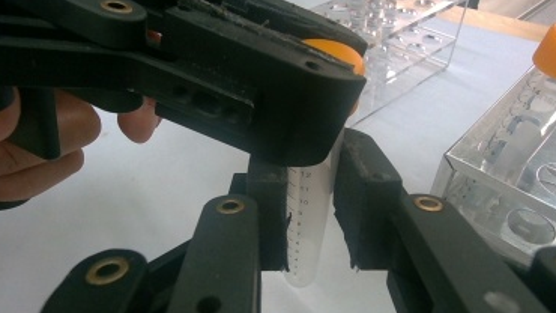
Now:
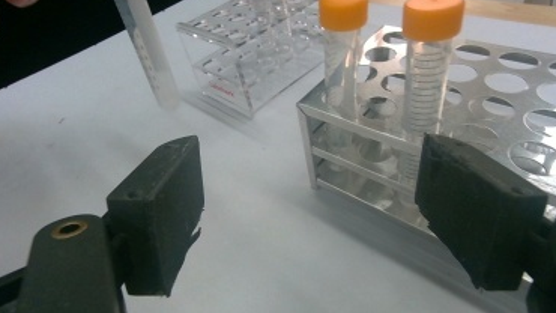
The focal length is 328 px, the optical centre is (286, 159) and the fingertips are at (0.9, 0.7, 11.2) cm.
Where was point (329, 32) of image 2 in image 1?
[548, 80]
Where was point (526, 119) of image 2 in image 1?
out of view
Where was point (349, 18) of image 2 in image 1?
out of view
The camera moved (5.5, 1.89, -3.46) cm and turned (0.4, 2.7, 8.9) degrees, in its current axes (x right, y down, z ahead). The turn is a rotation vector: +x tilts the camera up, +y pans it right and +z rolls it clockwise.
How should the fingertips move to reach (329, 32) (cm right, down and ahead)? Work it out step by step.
Match in image 1: (548, 80)
Lens distortion: small
With the camera's turn undone = (548, 80) rotated by (-0.4, -2.7, -8.9) degrees = (509, 48)
Disparity in x = 509 − 329 = 180 px
Pixels from centre = 509 − 286 = 223 px
Depth = (focal length × move right − pixels from centre × move ahead) / disparity = (328 × 5.5 − 223 × (-3.46)) / 180 = (1804 − (-771.58)) / 180 = 2575.58 / 180 = 14.3 cm
Right of the camera = (x − centre x) × depth / focal length = (329 − 286) × 14.3 / 328 = 1.9 cm
Down from the camera = (y − centre y) × depth / focal length = (32 − 159) × 14.3 / 328 = -5.5 cm
From the fingertips = (right, down, depth) − fingertips = (1.9, -5.5, 14.3) − (0.9, 0.7, 11.2) = (1.0, -6.2, 3.1) cm
Between the fingers? no
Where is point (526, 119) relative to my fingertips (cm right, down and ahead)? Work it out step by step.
Match in image 1: out of view, so can't triangulate
Depth ≈ 14.3 cm
Right of the camera = (x − centre x) × depth / focal length = (526 − 286) × 14.3 / 328 = 10.5 cm
Down from the camera = (y − centre y) × depth / focal length = (119 − 159) × 14.3 / 328 = -1.7 cm
From the fingertips = (right, down, depth) − fingertips = (10.5, -1.7, 14.3) − (0.9, 0.7, 11.2) = (9.6, -2.4, 3.1) cm
Between the fingers? no
